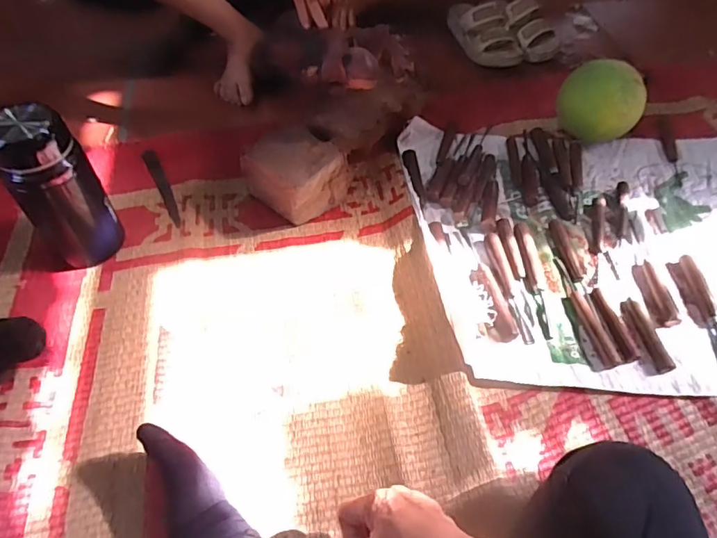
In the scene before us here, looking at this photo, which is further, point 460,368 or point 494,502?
point 460,368

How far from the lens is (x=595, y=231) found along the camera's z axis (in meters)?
0.751

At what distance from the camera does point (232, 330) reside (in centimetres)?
66.1

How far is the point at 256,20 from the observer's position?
967mm

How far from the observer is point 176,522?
46.2cm

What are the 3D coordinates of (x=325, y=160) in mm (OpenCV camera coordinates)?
(-47, -155, 716)

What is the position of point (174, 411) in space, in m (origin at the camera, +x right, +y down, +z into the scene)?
(-0.214, 0.166, 0.585)

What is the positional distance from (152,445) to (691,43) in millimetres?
1311

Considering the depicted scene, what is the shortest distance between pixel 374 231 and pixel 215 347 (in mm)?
283

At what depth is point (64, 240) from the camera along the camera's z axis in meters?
0.676

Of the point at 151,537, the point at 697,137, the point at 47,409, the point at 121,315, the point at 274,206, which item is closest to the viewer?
the point at 151,537

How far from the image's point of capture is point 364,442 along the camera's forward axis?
57.5cm

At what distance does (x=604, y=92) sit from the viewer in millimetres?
802

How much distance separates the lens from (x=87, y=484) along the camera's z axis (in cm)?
53.7

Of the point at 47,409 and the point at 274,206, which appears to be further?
the point at 274,206

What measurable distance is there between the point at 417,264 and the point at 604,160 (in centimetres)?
40.5

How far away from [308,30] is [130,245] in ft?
1.357

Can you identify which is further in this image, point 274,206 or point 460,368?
point 274,206

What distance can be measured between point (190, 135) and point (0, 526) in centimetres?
62.0

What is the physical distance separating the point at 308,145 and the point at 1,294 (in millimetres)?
457

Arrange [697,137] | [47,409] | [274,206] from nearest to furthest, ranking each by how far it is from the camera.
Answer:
[47,409] < [274,206] < [697,137]

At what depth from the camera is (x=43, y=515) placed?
1.712 feet

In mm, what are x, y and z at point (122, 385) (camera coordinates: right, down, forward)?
(-284, 140, 606)
